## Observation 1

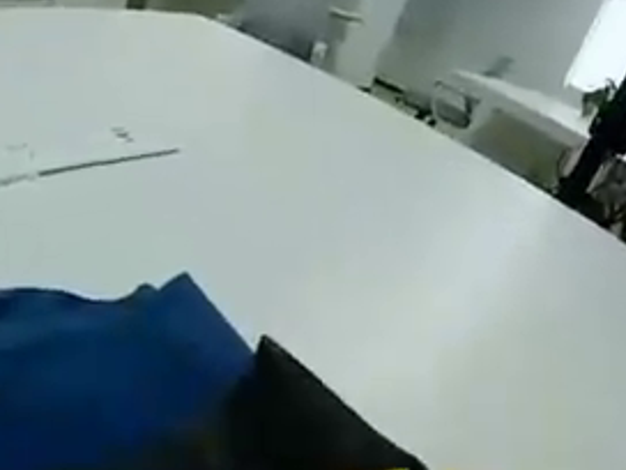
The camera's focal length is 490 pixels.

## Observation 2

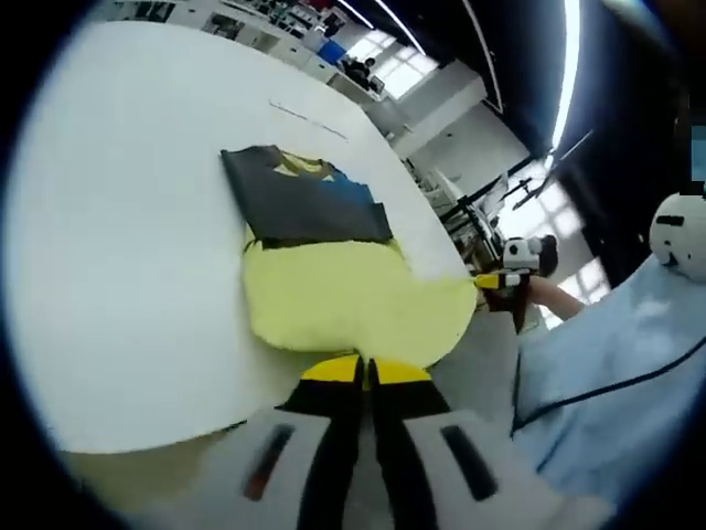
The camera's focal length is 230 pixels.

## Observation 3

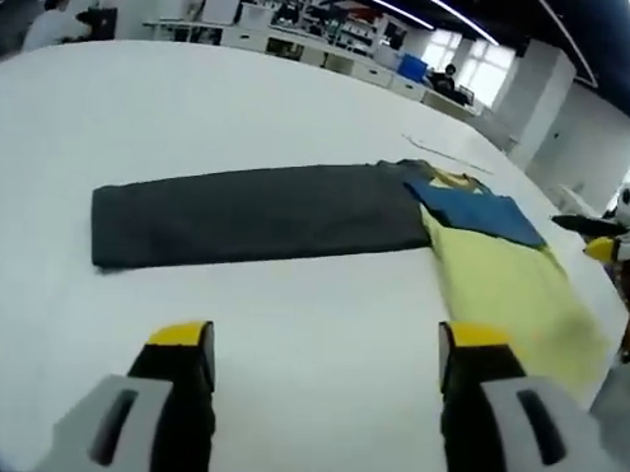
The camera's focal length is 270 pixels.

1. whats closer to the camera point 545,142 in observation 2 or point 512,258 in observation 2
point 512,258 in observation 2
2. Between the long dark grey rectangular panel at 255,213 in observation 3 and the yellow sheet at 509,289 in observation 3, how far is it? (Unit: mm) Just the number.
297
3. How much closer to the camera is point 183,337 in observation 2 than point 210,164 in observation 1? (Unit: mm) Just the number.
192
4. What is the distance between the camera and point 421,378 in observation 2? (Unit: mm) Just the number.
92
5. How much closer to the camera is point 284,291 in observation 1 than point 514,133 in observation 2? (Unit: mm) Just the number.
3350
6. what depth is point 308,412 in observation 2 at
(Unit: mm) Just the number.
67
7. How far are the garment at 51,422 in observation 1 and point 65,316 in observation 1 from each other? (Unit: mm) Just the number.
49
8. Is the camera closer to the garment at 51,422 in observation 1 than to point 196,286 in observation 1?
Yes
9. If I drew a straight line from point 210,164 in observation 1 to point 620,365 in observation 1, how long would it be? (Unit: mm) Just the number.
316
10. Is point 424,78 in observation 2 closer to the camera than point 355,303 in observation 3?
No
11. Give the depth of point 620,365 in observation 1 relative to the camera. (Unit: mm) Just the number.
269
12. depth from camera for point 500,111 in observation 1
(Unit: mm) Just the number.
2122
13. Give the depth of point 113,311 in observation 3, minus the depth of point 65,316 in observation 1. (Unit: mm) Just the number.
-42
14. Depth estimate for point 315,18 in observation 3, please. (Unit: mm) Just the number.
4506
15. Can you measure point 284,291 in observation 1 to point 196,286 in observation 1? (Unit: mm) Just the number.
50
